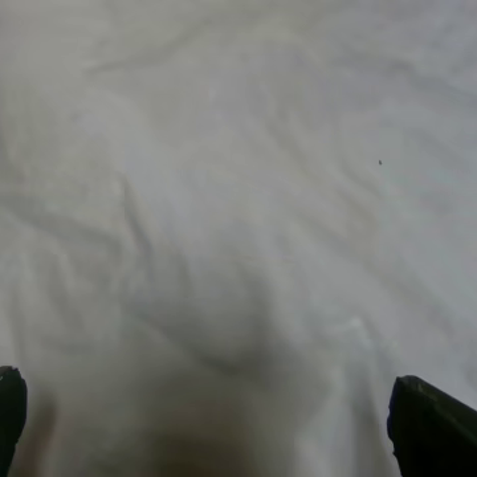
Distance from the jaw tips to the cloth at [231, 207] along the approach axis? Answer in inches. 3.0 in
